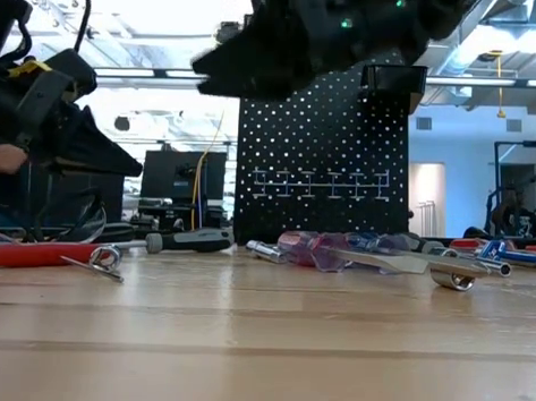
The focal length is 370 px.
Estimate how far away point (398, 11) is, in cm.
33.7
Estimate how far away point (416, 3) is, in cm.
35.9
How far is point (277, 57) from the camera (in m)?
0.289
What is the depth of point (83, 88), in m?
0.410
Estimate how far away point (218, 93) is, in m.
0.357
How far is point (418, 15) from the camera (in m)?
0.364
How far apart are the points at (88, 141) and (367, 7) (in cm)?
30.0
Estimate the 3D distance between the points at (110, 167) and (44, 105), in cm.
9.7
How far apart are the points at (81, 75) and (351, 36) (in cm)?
28.0
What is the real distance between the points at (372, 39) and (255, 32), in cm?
11.2
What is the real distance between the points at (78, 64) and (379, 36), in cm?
30.2
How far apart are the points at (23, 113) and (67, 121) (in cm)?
6.0
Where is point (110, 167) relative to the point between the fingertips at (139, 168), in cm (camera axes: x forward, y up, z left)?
-2.5, -0.1, 1.9
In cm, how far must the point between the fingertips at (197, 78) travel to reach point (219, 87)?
3.5
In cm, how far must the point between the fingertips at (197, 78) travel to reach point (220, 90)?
3.5
